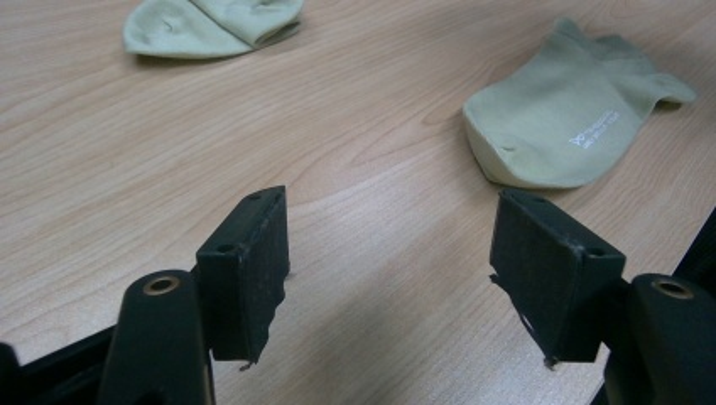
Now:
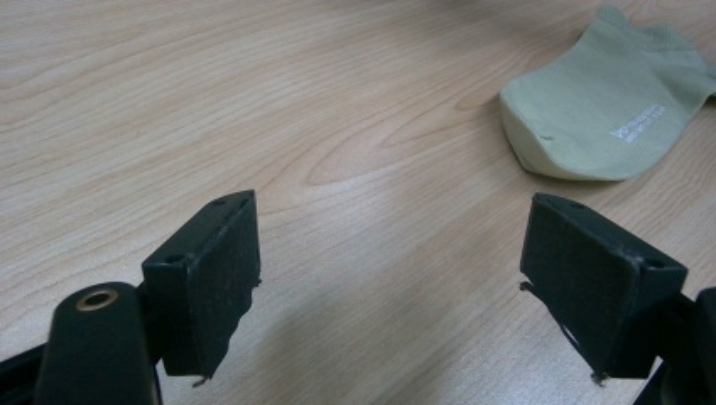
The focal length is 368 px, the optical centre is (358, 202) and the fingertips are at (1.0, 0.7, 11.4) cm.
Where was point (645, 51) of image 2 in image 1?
[600, 60]
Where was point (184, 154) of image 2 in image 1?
[159, 182]
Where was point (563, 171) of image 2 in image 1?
[524, 180]
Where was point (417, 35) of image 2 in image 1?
[385, 53]
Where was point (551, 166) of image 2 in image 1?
[512, 176]
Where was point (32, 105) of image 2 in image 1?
[3, 141]
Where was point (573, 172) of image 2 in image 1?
[533, 181]
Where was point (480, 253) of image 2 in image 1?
[448, 265]
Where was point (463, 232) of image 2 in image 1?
[432, 244]
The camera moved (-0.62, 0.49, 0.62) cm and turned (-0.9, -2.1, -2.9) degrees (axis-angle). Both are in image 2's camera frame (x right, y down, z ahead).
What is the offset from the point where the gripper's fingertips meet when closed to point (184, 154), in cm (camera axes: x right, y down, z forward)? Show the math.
In image 1: (159, 182)
Lens distortion: small
Corrected for the turn = (159, 182) rotated by (0.9, 2.1, 2.9) degrees = (177, 167)
Shift in y = 167 - 154 = 13 px
Pixels from centre = 167 - 202 = -35 px
Depth = (focal length * move down - pixels from centre * move ahead) / shift = (368 * 0.49 - (-35) * 0.62) / 13 = (180.32 - (-21.7)) / 13 = 202.02 / 13 = 15.5 cm
Right of the camera = (x - centre x) * depth / focal length = (184 - 358) * 15.5 / 368 = -7.3 cm
Down from the camera = (y - centre y) * depth / focal length = (154 - 202) * 15.5 / 368 = -2.0 cm
From the fingertips = (right, down, depth) - fingertips = (-7.3, -2.0, 15.5) - (1.0, 0.7, 11.4) = (-8.3, -2.7, 4.1) cm
Between the fingers? no
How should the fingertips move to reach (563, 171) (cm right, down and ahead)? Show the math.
In image 1: (524, 180)
Lens distortion: small
Corrected for the turn = (524, 180) rotated by (0.9, 2.1, 2.9) degrees = (542, 183)
Shift in x = 542 - 563 = -21 px
Pixels from centre = 542 - 358 = 184 px
Depth = (focal length * move right - pixels from centre * move ahead) / shift = (368 * (-0.62) - 184 * 0.62) / (-21) = (-228.16 - 114.08) / (-21) = -342.24 / (-21) = 16.3 cm
Right of the camera = (x - centre x) * depth / focal length = (563 - 358) * 16.3 / 368 = 9.1 cm
Down from the camera = (y - centre y) * depth / focal length = (171 - 202) * 16.3 / 368 = -1.4 cm
From the fingertips = (right, down, depth) - fingertips = (9.1, -1.4, 16.3) - (1.0, 0.7, 11.4) = (8.1, -2.1, 4.9) cm
Between the fingers? no
